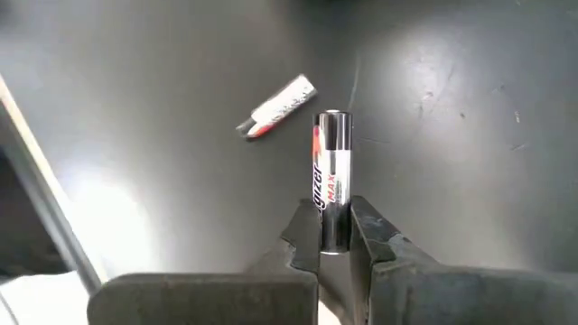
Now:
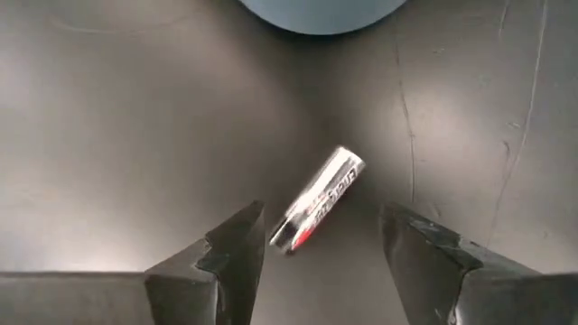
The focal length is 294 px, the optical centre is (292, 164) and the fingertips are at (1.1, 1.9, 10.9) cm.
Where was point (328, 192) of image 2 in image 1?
[285, 104]
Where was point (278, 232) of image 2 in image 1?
[244, 123]
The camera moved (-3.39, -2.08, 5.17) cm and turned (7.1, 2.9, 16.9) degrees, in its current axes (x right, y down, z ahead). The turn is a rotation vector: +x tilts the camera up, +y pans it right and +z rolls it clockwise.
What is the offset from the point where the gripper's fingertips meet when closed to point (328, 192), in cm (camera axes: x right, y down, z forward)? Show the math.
Same point in image 1: (285, 104)
Lens distortion: small
With the camera's turn undone = (285, 104) rotated by (-7.1, -2.9, -16.9) degrees = (259, 147)
Parallax in x = 259 - 328 = -69 px
Pixels from centre = 259 - 292 = -33 px
Depth = (focal length · move right - pixels from centre · move ahead) / parallax = (294 · (-3.39) - (-33) · 5.17) / (-69) = (-996.66 - (-170.61)) / (-69) = -826.05 / (-69) = 12.0 cm
Right of the camera = (x - centre x) · depth / focal length = (328 - 292) · 12.0 / 294 = 1.5 cm
Down from the camera = (y - centre y) · depth / focal length = (192 - 164) · 12.0 / 294 = 1.1 cm
From the fingertips = (right, down, depth) - fingertips = (1.5, 1.1, 12.0) - (1.1, 1.9, 10.9) = (0.4, -0.8, 1.1) cm
Between the fingers? maybe
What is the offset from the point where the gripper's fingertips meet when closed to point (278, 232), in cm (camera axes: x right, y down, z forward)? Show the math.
Same point in image 1: (244, 123)
Lens distortion: small
With the camera's turn undone = (244, 123) rotated by (-7.1, -2.9, -16.9) degrees = (225, 177)
Parallax in y = 177 - 232 = -55 px
Pixels from centre = 177 - 164 = 13 px
Depth = (focal length · move down - pixels from centre · move ahead) / parallax = (294 · (-2.08) - 13 · 5.17) / (-55) = (-611.52 - 67.21) / (-55) = -678.73 / (-55) = 12.3 cm
Right of the camera = (x - centre x) · depth / focal length = (278 - 292) · 12.3 / 294 = -0.6 cm
Down from the camera = (y - centre y) · depth / focal length = (232 - 164) · 12.3 / 294 = 2.8 cm
From the fingertips = (right, down, depth) - fingertips = (-0.6, 2.8, 12.3) - (1.1, 1.9, 10.9) = (-1.7, 0.9, 1.4) cm
Between the fingers? maybe
